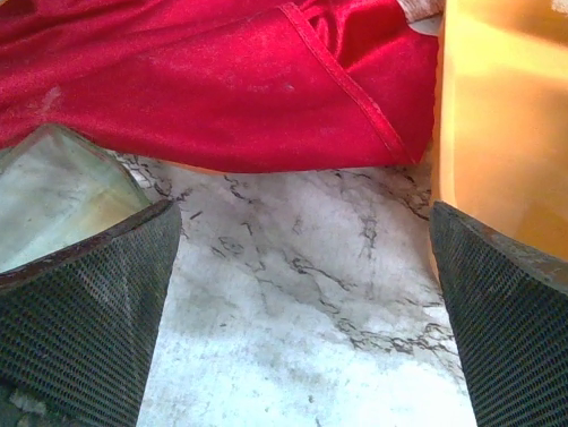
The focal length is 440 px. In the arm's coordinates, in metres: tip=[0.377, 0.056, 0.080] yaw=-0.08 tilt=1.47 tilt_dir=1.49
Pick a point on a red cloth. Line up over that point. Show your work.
Red cloth: at (163, 39)
Where the gripper would land: (289, 284)
Error right in the picture ~ -0.076 m
Error up in the picture ~ 0.129 m
Picture right, in the arm's axes = (cos(yaw), sin(yaw)) = (cos(-0.08), sin(-0.08)) = (0.997, -0.080)
Picture up, in the arm's axes = (-sin(yaw), cos(yaw)) = (0.080, 0.997)
Move = error right * picture right + error up * picture up = -0.076 * (0.997, -0.080) + 0.129 * (0.080, 0.997) = (-0.065, 0.135) m
Target = tip + move = (0.377, 0.056) + (-0.065, 0.135) = (0.312, 0.191) m
Distance to move = sqrt((-0.065)**2 + 0.135**2) = 0.150 m
Lined up before the move (within 0.02 m)? 0.150 >= 0.02, so no
